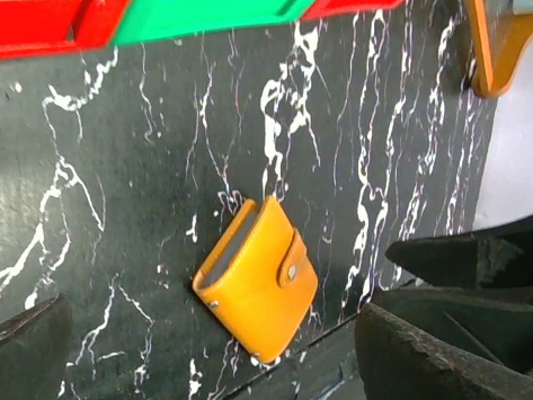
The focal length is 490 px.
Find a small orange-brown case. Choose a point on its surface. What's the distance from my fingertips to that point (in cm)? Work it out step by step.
Where the fingertips would meet: pixel (208, 300), depth: about 14.9 cm
Small orange-brown case: pixel (254, 282), depth: about 30.7 cm
Ahead = object depth - fingertip depth = 30.7 - 14.9 = 15.8 cm
Right of the fingertips: about 2.6 cm
Down from the fingertips: about 0.7 cm
Straight-line distance = sqrt(ahead^2 + right^2 + down^2) = sqrt(15.8^2 + 2.6^2 + 0.7^2) = 16.0 cm
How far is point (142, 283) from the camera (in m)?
0.262
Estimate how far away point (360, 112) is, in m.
0.393
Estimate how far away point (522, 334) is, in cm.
23.9
